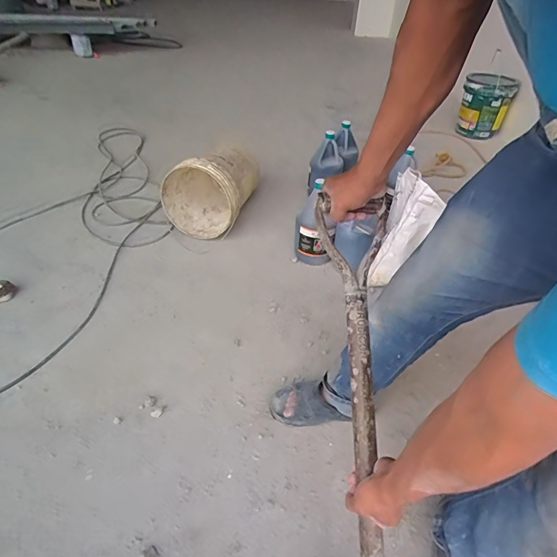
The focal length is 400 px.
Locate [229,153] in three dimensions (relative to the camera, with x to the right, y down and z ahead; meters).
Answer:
(-0.191, -0.485, 1.556)

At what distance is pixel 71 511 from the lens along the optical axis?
818 mm

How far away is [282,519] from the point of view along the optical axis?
0.840 m

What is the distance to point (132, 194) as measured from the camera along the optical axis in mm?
1715

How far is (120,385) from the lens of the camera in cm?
105.9

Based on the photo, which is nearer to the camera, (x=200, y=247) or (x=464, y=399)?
(x=464, y=399)

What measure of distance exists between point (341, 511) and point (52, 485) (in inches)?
24.30

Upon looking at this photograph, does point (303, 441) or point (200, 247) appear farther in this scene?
point (200, 247)

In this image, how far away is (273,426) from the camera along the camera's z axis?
3.228 feet

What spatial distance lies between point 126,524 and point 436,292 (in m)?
0.753

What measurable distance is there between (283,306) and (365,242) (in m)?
0.368

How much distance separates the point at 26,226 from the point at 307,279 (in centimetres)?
103.5

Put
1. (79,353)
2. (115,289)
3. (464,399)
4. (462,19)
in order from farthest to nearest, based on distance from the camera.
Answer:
(115,289), (79,353), (462,19), (464,399)

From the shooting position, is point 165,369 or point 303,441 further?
point 165,369

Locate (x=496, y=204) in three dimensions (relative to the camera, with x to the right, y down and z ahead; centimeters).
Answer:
(30.5, -10.4, 56.1)

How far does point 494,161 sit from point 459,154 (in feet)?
5.689

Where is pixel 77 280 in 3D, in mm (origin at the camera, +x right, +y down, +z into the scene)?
(-674, 5, 1345)

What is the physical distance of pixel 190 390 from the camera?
1.064 meters

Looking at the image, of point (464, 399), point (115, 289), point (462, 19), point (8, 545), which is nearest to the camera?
point (464, 399)

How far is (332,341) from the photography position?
119.8cm

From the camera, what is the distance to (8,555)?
749 mm

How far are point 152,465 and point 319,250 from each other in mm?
831

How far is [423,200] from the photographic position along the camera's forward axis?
3.913 feet
